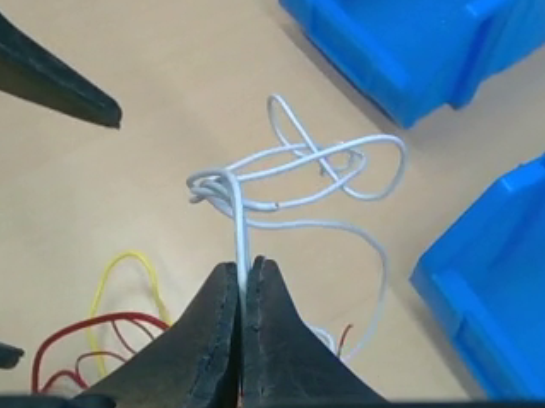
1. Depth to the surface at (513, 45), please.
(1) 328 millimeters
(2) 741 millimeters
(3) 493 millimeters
(3) 493 millimeters
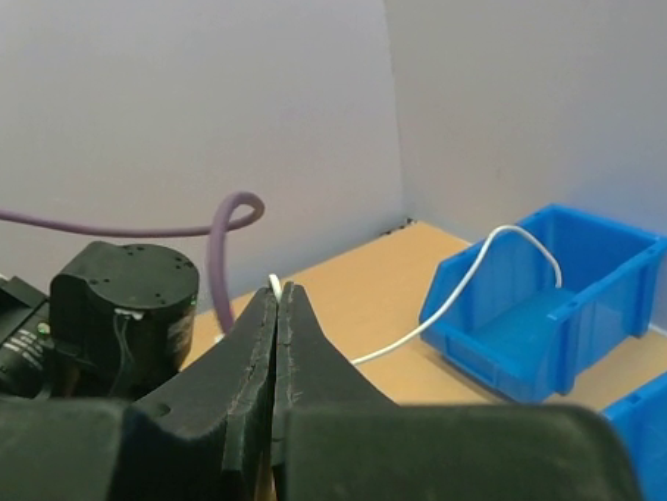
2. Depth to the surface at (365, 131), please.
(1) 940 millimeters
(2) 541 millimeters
(1) 940 millimeters
